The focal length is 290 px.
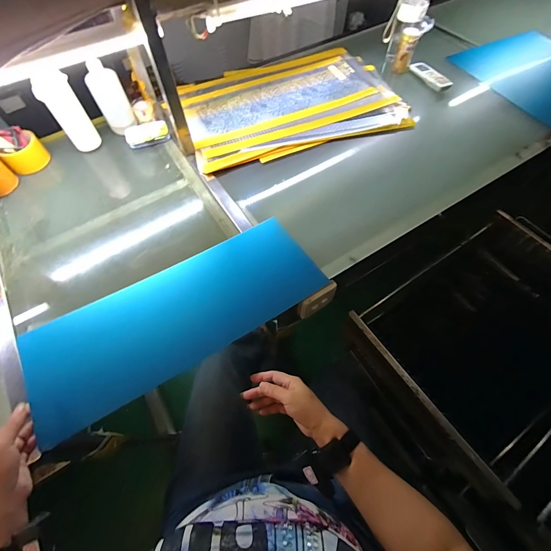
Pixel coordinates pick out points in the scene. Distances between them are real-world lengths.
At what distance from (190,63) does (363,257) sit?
5.043 ft

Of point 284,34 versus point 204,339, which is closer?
point 204,339

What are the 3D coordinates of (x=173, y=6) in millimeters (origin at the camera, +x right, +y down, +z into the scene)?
(-187, -492, 532)

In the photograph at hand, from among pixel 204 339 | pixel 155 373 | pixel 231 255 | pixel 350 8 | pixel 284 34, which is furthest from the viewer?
pixel 350 8

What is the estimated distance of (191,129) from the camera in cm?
80.5

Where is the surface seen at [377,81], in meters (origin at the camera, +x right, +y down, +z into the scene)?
(0.320, -0.609, 0.913)

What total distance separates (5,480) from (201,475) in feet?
0.978

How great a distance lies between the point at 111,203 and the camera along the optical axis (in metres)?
0.721

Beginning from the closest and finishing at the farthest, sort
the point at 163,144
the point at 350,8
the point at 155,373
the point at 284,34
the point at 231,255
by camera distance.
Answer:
the point at 155,373 → the point at 231,255 → the point at 163,144 → the point at 284,34 → the point at 350,8

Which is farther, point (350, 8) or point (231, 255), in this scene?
point (350, 8)

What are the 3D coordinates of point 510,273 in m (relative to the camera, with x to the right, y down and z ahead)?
(0.724, -0.007, 0.897)

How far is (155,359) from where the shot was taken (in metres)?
0.520

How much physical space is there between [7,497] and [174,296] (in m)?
0.345

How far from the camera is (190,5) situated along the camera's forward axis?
541mm

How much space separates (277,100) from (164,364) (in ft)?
2.608

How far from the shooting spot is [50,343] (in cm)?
49.4

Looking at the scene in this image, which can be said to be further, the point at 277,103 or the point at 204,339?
the point at 277,103

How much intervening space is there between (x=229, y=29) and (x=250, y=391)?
185.9cm

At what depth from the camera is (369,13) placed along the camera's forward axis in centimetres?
190.2

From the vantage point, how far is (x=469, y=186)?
2.340 feet

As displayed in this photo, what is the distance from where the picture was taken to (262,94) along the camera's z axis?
0.878 m

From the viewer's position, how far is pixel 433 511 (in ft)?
1.177

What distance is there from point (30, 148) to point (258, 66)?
2.338ft
